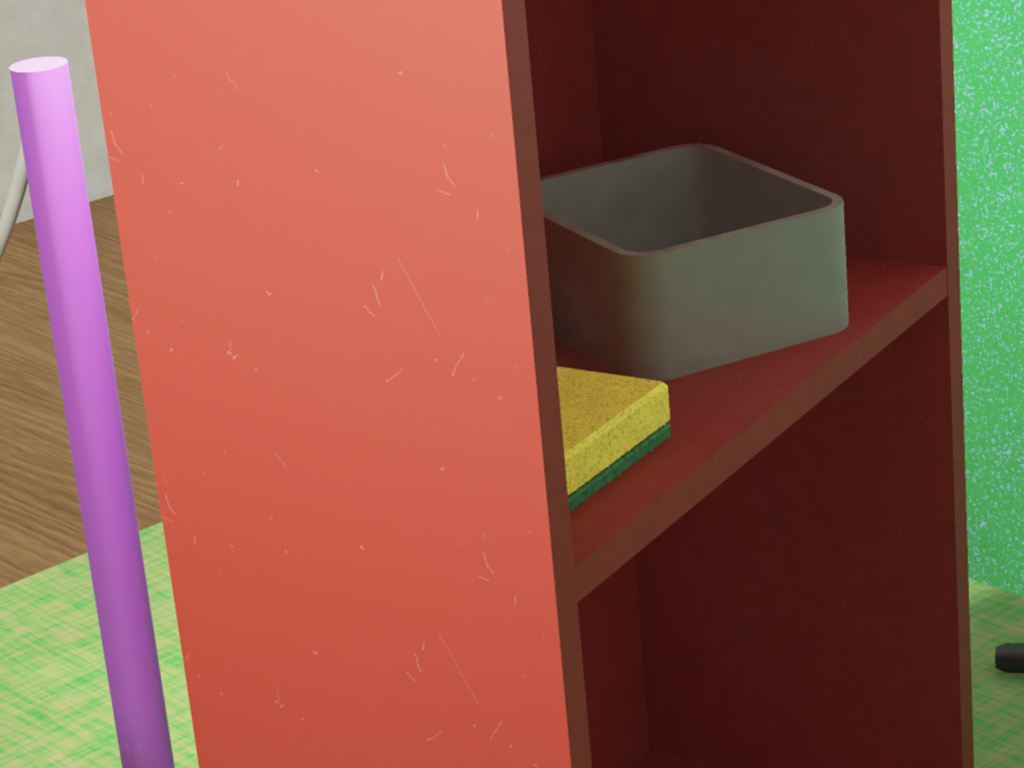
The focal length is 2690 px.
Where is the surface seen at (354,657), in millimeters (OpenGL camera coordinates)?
(-62, -107, -1052)

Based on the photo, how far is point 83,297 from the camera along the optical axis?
1.277 m

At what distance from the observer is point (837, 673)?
54.58 inches

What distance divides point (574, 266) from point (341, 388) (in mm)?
212

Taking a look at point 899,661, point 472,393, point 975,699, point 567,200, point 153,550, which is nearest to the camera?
point 472,393

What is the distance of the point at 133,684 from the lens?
1.351m

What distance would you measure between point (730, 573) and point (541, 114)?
0.271 metres

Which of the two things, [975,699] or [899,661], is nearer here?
[899,661]

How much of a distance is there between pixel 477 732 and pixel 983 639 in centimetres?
62.9

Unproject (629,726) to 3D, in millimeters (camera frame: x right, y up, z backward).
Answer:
(63, -185, -1448)

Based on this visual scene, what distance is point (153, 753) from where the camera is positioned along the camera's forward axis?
136.7 centimetres

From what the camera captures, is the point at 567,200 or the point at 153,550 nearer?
the point at 567,200

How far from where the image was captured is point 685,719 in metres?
1.451

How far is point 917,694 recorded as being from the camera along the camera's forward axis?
1.365 metres

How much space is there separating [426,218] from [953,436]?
431 mm

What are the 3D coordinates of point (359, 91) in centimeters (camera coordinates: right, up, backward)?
(-5.4, 10.4, -95.1)

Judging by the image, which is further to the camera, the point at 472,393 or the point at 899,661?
the point at 899,661

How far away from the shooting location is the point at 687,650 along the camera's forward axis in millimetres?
1433

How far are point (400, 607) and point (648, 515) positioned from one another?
0.103 m

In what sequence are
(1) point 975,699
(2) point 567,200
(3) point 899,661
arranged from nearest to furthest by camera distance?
(2) point 567,200 < (3) point 899,661 < (1) point 975,699

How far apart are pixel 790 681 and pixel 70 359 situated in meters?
0.411

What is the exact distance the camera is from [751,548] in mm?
1387

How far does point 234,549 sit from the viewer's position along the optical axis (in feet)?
3.497
